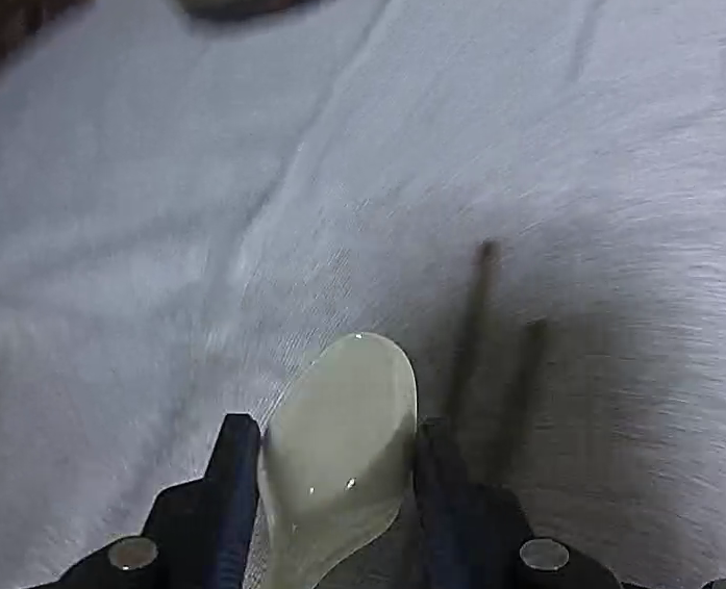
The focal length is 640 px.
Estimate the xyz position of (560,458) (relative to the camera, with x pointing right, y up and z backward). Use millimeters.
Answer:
(53, -44, -162)

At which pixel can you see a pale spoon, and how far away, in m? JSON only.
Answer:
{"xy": [341, 450], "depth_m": 0.124}

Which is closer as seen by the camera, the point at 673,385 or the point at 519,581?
the point at 519,581

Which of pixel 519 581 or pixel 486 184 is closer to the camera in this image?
pixel 519 581

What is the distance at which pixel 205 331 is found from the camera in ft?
0.735

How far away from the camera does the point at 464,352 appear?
0.621ft

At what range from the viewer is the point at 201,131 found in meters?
0.300

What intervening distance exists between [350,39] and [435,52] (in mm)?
53

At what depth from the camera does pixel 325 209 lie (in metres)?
0.242

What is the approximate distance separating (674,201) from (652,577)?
0.122m

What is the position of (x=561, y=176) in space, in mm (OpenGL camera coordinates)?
(71, 41, -218)

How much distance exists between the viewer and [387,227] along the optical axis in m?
0.228

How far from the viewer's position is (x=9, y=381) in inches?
9.43

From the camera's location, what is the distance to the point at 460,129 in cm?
24.7

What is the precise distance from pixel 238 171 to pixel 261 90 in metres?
0.059

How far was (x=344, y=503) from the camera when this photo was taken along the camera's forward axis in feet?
0.391

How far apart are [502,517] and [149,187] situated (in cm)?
24.2

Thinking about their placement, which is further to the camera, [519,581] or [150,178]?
[150,178]
